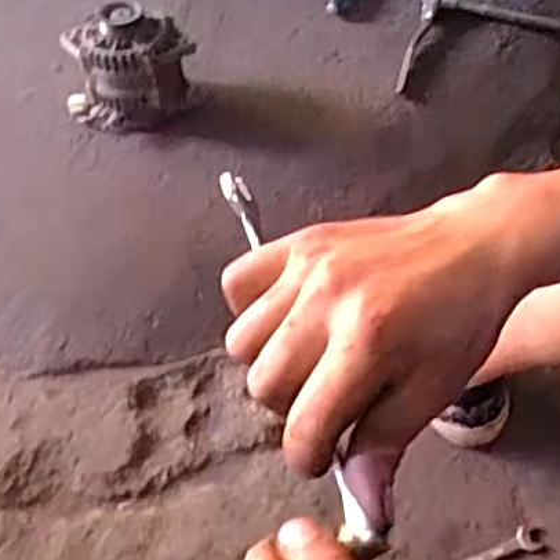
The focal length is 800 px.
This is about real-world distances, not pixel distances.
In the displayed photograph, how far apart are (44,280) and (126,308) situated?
10.4 cm

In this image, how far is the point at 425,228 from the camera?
1.086 ft

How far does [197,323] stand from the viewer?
3.227ft

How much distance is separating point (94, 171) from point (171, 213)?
12.2 centimetres

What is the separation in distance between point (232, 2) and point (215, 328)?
1.685 ft

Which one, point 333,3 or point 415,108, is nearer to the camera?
point 415,108

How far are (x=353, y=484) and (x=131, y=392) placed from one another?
2.180 ft

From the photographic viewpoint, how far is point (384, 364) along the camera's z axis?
29.6 centimetres

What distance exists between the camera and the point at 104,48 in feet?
3.28

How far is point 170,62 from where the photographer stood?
1.00m

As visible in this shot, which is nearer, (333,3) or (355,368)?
(355,368)

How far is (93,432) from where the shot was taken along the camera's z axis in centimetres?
91.7

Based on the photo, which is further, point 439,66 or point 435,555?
point 439,66

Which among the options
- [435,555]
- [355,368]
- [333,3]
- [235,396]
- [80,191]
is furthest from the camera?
[333,3]

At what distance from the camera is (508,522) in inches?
31.74

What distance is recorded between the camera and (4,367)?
96.7 centimetres

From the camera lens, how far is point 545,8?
1208mm

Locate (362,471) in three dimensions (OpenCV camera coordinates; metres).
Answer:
(0.031, 0.071, 0.305)

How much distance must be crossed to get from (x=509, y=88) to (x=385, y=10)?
0.24 m

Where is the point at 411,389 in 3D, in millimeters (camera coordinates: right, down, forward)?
(51, 42, 307)

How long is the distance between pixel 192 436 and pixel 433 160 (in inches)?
19.82

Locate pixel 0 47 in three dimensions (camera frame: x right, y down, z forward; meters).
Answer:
(-0.436, -0.365, 1.246)

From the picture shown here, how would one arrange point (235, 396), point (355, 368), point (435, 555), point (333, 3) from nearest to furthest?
point (355, 368)
point (435, 555)
point (235, 396)
point (333, 3)
